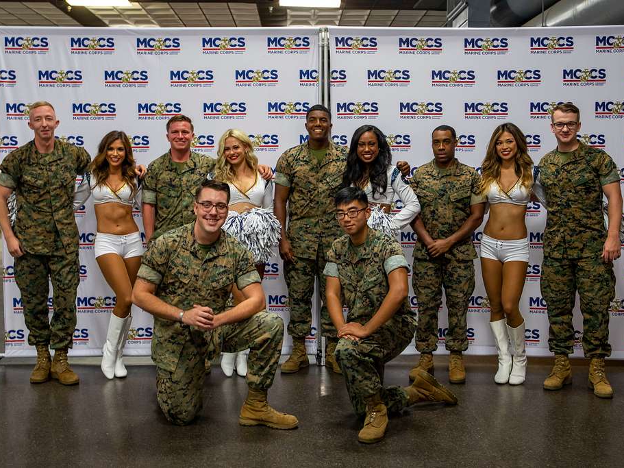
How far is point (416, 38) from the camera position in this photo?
195 inches

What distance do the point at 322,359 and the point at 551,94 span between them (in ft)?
8.32

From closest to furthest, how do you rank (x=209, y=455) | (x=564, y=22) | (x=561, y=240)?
(x=209, y=455) → (x=561, y=240) → (x=564, y=22)

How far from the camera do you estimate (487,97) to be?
498 centimetres

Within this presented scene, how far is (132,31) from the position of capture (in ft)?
16.2

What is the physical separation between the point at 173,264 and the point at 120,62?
7.10 ft

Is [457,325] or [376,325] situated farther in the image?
[457,325]

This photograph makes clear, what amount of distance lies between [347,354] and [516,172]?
1.78 metres

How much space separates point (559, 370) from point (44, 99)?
4012mm

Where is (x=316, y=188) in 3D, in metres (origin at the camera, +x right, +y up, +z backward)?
(0.03, 0.31, -4.60)

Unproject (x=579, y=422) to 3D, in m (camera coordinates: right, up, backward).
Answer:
(1.42, -1.00, -3.63)

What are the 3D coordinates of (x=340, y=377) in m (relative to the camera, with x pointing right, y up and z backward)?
(0.19, -0.96, -4.54)

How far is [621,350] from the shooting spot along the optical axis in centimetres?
494

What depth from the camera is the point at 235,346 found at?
3572mm

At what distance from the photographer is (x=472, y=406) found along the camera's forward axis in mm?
3895

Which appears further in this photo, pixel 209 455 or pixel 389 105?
pixel 389 105

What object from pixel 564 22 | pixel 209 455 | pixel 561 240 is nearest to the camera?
pixel 209 455

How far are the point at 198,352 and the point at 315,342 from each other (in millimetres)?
1646

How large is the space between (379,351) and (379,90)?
224 centimetres

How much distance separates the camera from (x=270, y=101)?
4989 mm

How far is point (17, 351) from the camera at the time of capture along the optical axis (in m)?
5.02

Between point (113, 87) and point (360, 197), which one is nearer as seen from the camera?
point (360, 197)

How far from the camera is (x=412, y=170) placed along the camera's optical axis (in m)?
4.99
